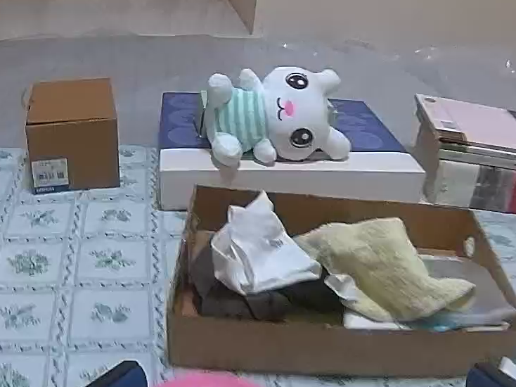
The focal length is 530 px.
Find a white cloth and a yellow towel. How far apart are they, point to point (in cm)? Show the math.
White cloth: pixel (258, 251), depth: about 49.6 cm
Yellow towel: pixel (384, 267), depth: about 49.5 cm
Gap in the image plane: about 12.0 cm
Depth gap = 49.6 - 49.5 = 0.1 cm
Straight-line distance = sqrt(gap in the image plane^2 + depth gap^2) = sqrt(12.0^2 + 0.1^2) = 12.0 cm
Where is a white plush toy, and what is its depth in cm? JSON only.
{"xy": [275, 119], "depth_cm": 64.1}
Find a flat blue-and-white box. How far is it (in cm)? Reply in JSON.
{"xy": [292, 174], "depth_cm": 66.7}
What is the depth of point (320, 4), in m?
1.415
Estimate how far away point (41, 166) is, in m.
0.617
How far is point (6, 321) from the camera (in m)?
0.452
